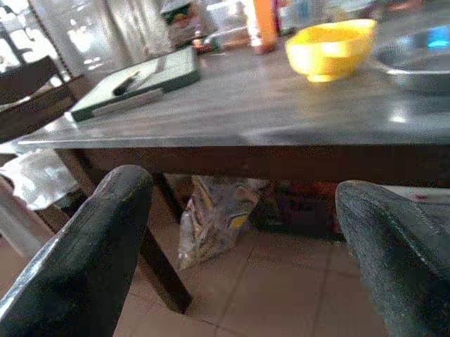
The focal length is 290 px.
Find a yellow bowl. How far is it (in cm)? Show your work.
Position in the image: (325, 52)
Edges: (288, 57), (371, 46)
Apparent span = sqrt((371 - 288)^2 + (57 - 46)^2) = 84 px
Actual span ≈ 9.8 cm
Depth = focal length * actual span / apparent span = 290 * 9.8 / 84 = 33.8 cm
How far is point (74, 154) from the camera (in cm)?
58.2
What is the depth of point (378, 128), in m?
0.251
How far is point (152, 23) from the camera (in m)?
1.032
